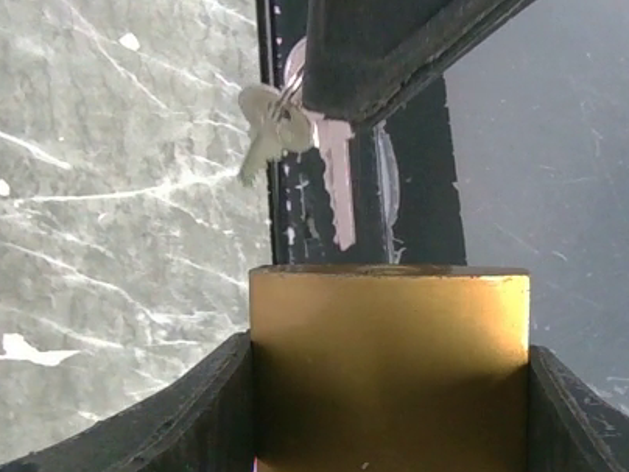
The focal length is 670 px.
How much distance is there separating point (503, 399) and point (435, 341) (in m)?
0.018

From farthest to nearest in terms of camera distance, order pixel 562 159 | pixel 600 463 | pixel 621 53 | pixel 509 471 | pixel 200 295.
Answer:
pixel 621 53 → pixel 562 159 → pixel 200 295 → pixel 509 471 → pixel 600 463

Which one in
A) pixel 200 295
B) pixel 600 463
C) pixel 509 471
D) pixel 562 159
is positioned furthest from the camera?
pixel 562 159

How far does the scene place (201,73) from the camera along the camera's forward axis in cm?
41.5

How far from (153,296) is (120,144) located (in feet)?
0.281

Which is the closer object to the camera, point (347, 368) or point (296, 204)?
point (347, 368)

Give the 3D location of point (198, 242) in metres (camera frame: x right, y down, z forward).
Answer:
(-0.062, 0.004, 0.390)

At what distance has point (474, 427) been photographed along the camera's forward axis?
12.7 centimetres

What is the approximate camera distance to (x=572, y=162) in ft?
1.578

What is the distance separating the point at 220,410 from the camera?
10.8 centimetres

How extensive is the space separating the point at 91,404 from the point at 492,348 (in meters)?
0.278

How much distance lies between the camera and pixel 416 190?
0.434 m

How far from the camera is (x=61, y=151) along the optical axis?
38.1cm

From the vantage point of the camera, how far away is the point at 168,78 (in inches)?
16.06

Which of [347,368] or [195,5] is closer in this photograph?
[347,368]

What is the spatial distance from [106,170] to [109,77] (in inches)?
2.12

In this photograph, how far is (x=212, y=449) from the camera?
0.333 ft

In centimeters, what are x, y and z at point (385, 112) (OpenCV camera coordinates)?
(1.5, -2.5, 13.8)

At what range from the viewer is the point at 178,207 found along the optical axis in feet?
1.284

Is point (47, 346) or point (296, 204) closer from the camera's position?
point (47, 346)

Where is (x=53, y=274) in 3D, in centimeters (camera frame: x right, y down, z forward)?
(-12.9, 2.1, 36.5)

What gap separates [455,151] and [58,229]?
244 millimetres

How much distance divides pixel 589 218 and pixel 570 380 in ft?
1.302
